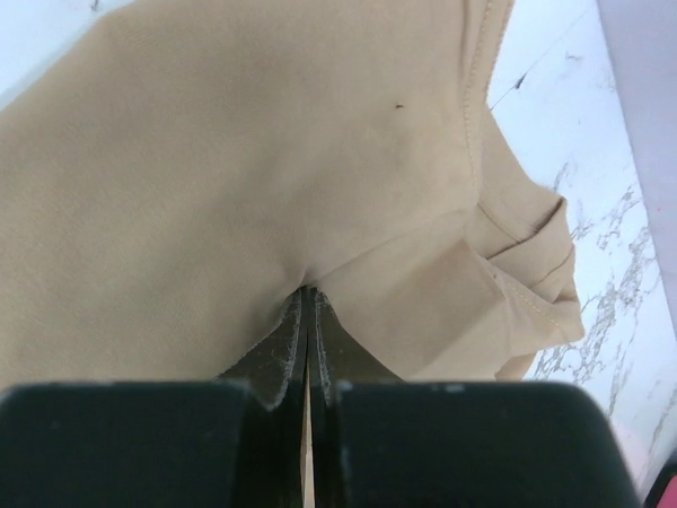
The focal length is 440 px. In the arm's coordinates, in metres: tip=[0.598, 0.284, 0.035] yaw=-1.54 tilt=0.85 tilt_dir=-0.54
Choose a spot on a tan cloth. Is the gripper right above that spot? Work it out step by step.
Tan cloth: at (254, 134)
Going straight down, the gripper lands at: (301, 296)
Error right in the picture ~ -0.016 m
Error up in the picture ~ 0.055 m
Picture right, in the arm's axes = (cos(yaw), sin(yaw)) = (cos(-1.54), sin(-1.54)) = (0.031, -1.000)
Picture up, in the arm's axes = (-sin(yaw), cos(yaw)) = (1.000, 0.031)
Move = error right * picture right + error up * picture up = -0.016 * (0.031, -1.000) + 0.055 * (1.000, 0.031) = (0.055, 0.018) m
New position = tip + move = (0.598, 0.284) + (0.055, 0.018) = (0.653, 0.302) m
Length of the move = sqrt(0.055**2 + 0.018**2) = 0.058 m
Lined up (within 0.02 m)? 0.058 >= 0.02, so no
